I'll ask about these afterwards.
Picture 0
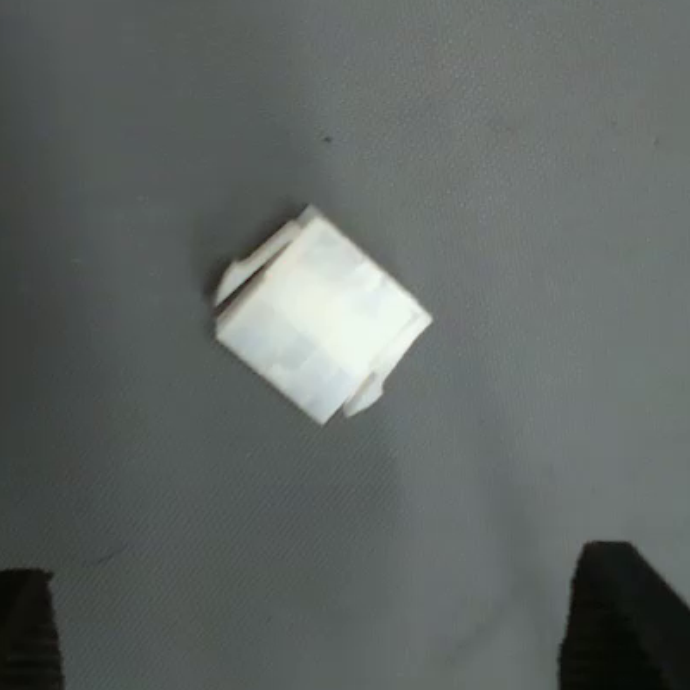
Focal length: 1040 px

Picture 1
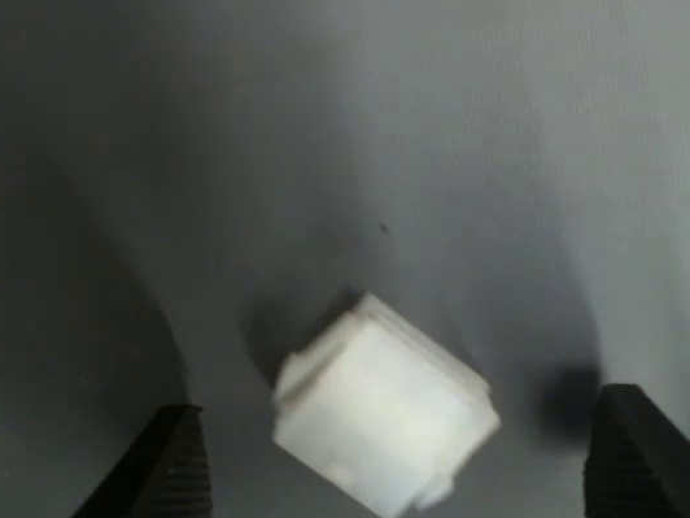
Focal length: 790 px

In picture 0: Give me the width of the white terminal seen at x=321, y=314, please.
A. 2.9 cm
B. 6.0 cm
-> A
